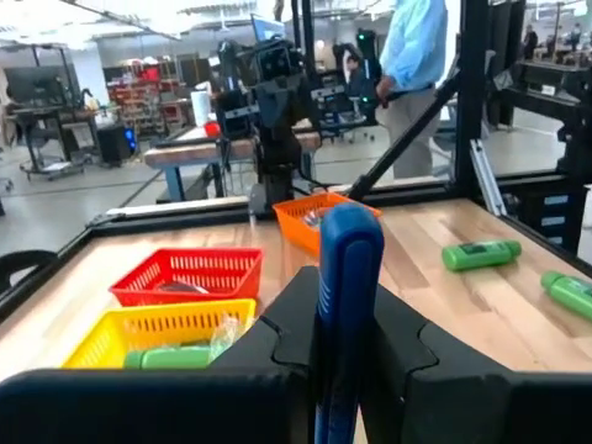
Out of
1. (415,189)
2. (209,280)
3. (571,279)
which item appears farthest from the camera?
(415,189)

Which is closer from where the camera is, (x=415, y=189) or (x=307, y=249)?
(x=307, y=249)

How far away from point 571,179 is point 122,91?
445.8 centimetres

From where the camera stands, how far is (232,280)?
53.7 cm

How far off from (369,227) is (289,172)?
696 mm

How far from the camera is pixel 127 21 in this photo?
13.273 ft

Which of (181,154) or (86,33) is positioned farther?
(86,33)

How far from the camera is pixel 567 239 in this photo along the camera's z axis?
2.775 feet

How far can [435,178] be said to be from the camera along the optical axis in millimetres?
885

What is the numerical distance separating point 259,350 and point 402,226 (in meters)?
0.664

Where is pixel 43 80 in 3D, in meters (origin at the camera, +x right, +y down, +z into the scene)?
(-2.646, -1.481, 4.174)

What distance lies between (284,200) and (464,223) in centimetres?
32.7

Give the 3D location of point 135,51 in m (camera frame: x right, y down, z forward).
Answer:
(-1.686, -1.789, 4.181)

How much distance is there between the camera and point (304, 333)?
0.226 feet

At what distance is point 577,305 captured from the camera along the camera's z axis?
415 mm

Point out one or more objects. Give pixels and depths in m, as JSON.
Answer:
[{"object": "dark blue razor", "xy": [350, 252], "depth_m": 0.071}]

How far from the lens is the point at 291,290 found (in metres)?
0.090

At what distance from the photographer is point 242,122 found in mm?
575
